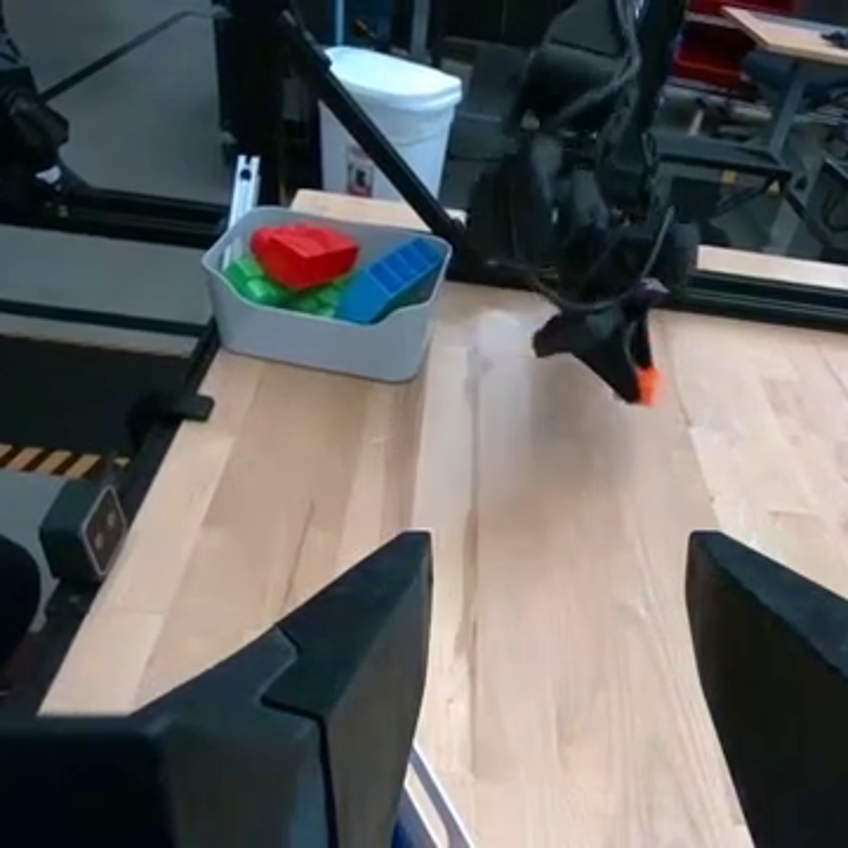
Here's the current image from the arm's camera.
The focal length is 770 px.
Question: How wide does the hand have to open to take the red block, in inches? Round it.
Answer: 3 inches

